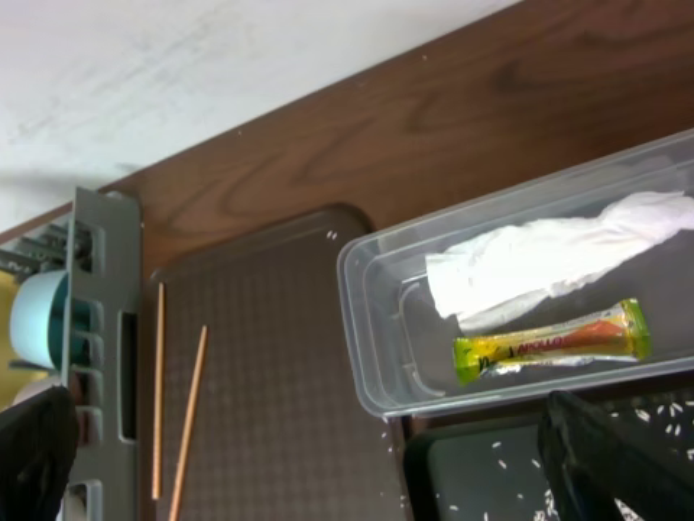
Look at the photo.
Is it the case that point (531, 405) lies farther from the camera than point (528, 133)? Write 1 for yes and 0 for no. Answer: 0
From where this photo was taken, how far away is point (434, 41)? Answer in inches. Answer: Approximately 20.0 in
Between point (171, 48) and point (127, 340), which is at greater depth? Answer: Point (127, 340)
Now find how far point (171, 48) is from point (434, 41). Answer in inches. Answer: Approximately 10.9 in
